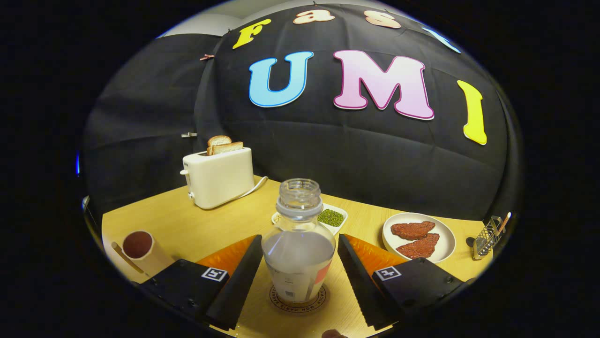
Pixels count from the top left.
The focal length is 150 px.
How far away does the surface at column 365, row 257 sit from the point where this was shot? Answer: 9.1 centimetres
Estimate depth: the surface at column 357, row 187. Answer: 49.1 centimetres
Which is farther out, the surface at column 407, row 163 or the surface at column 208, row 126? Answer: the surface at column 208, row 126
